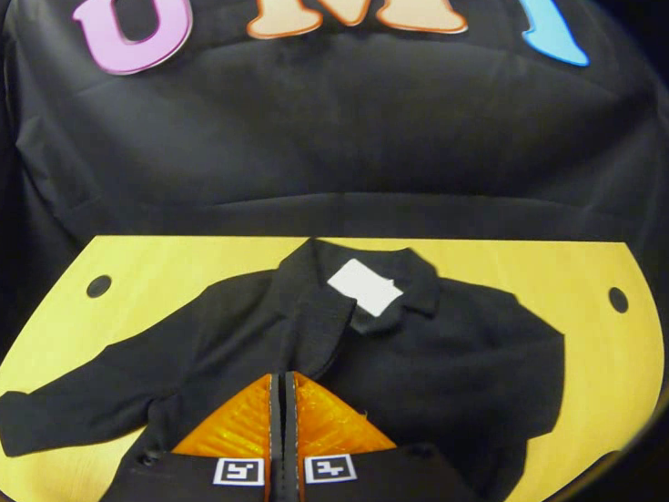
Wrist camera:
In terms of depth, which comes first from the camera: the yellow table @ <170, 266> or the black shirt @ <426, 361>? The black shirt is nearer the lens.
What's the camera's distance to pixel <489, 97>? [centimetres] Its depth is about 43.1 centimetres.
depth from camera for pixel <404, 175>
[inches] The depth is 22.6 inches.
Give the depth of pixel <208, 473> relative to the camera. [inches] 2.0 inches or so.
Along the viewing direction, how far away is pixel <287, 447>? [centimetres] Roughly 7.4 centimetres from the viewpoint.
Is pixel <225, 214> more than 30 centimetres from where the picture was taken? yes
